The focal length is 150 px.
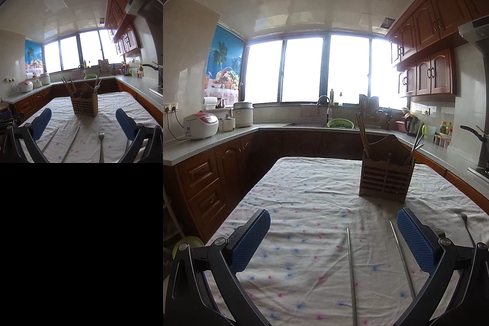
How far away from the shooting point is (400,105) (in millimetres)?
2089

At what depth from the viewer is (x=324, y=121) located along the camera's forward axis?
6.675 ft

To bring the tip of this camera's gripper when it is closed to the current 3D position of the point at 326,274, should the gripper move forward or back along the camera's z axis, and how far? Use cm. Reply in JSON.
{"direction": "forward", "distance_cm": 7.3}

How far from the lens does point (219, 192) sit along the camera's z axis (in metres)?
0.978

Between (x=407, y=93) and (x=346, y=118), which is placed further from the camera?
(x=346, y=118)

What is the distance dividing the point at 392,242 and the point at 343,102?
2154 mm

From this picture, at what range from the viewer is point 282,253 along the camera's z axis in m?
0.240

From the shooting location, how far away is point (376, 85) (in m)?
2.047

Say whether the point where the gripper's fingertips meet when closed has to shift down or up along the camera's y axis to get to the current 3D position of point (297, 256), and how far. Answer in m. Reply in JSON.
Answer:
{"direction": "down", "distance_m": 0.130}

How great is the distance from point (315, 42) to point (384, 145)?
2339mm

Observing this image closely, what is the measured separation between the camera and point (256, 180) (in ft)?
5.300

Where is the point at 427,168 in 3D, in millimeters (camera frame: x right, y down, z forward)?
(532, 27, 691)

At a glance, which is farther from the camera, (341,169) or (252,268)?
(341,169)

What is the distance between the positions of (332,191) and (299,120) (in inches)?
70.30

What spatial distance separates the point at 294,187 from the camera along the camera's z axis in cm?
48.4

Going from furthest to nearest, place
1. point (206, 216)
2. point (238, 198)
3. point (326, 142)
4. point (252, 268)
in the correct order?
point (326, 142), point (238, 198), point (206, 216), point (252, 268)

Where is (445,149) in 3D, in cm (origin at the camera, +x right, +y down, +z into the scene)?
(94.7, -10.7, 96.7)

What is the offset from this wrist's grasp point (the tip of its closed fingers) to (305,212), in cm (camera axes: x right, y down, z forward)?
(-5.7, 8.5, 23.6)

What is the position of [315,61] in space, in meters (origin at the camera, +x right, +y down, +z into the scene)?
(-0.172, -1.546, 1.984)

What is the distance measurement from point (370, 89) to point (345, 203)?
2120mm

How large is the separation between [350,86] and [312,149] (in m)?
1.193

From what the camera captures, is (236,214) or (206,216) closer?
(236,214)

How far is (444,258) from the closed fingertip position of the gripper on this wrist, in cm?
9.8

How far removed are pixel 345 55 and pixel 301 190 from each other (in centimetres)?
228.9

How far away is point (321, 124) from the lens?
2026 millimetres

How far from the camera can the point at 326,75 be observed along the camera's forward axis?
203.8 cm

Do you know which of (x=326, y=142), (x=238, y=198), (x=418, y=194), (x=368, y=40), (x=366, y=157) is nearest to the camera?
(x=366, y=157)
